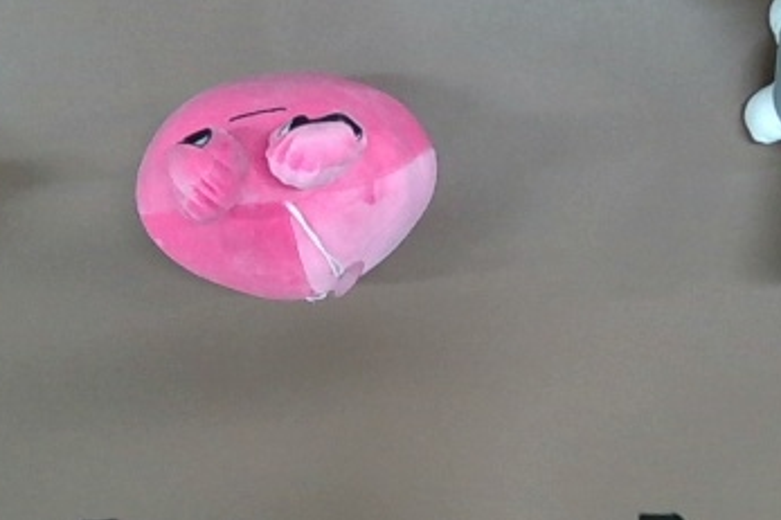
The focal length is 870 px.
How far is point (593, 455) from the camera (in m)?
0.675
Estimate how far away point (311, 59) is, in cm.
62.5
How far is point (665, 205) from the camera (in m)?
0.638
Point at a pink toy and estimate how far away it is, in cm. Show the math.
Position in the image: (282, 183)
Edge pixels: (155, 138), (413, 224)
Size in the image = √((413 - 155)² + (224 - 138)²) = 272 px
Real size ≈ 16.5 cm
Depth = focal length · real size / size in the image = 870 · 16.5 / 272 = 52.8 cm
